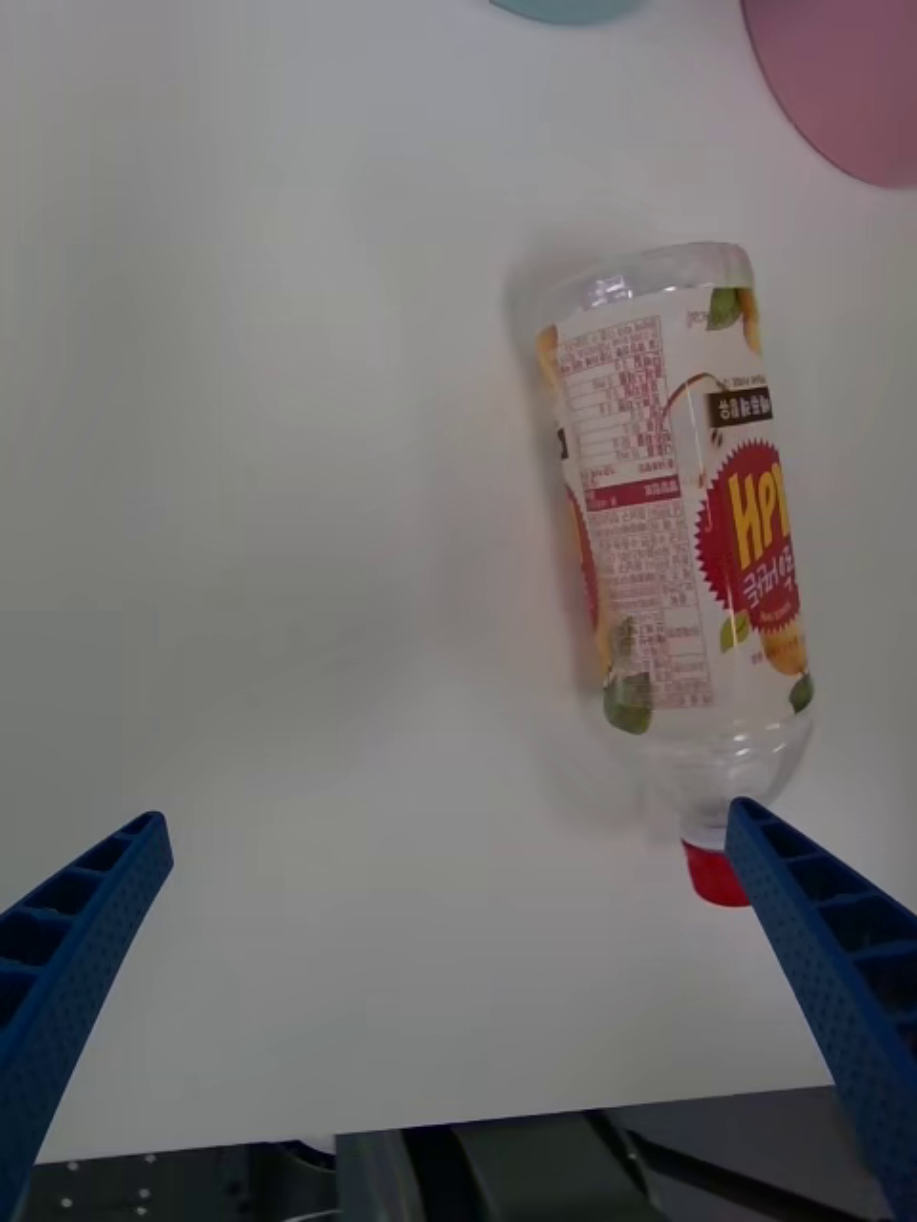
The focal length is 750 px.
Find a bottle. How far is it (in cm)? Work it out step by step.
Position in the image: (673, 478)
Endpoints: (635, 256), (743, 902)
Size in the image = √((743 − 635)² + (902 − 256)²) = 655 px
Actual size ≈ 20.7 cm
Distance from the camera = focal length × actual size / size in the image = 750 × 20.7 / 655 = 23.7 cm
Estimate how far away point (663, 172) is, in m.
0.282
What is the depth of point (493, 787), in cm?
26.5
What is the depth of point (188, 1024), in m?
0.233
